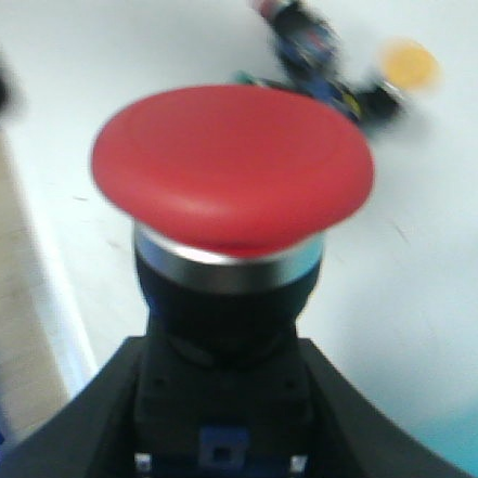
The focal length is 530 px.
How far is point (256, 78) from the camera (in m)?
0.369
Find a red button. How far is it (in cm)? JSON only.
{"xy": [240, 170], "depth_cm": 7.2}
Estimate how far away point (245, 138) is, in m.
0.078
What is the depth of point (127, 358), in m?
0.101
